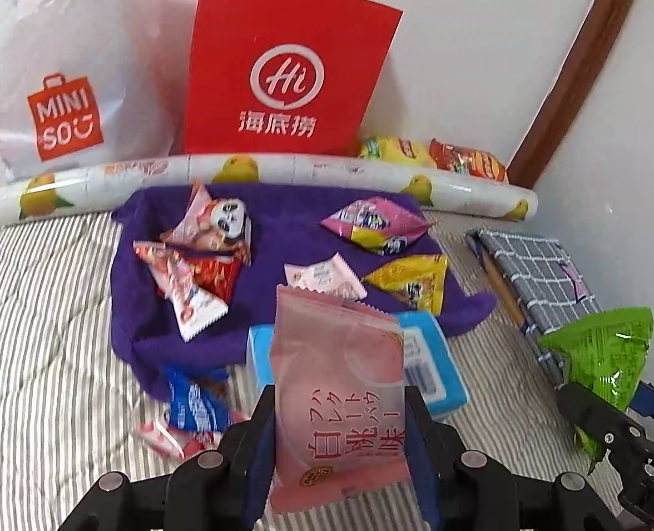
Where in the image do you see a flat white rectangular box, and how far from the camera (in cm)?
I don't see the flat white rectangular box anywhere in the frame.

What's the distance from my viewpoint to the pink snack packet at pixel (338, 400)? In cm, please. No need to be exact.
That's 10 cm.

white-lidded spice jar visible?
no

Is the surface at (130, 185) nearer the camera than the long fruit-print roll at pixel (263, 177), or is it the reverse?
I'd say the surface at (130, 185).

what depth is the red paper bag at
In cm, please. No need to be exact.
Estimated at 35 cm.

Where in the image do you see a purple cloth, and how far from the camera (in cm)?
(280, 221), 40 cm

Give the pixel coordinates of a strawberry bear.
I don't see a strawberry bear.

